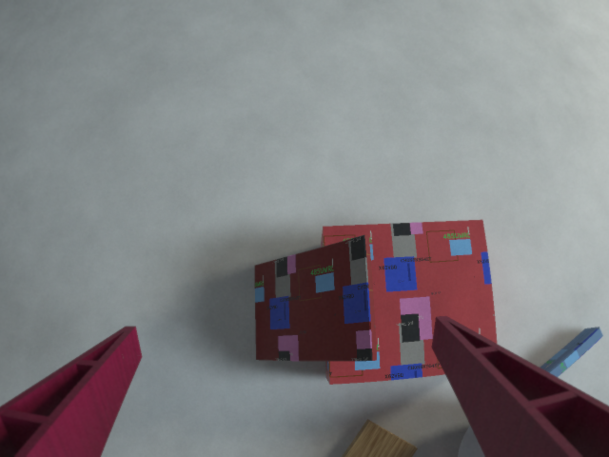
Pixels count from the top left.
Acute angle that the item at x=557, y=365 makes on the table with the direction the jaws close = 25 deg
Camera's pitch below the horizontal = 74 deg
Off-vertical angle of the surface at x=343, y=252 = 44 deg
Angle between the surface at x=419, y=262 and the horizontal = 0 deg
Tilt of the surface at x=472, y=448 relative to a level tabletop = 80 deg
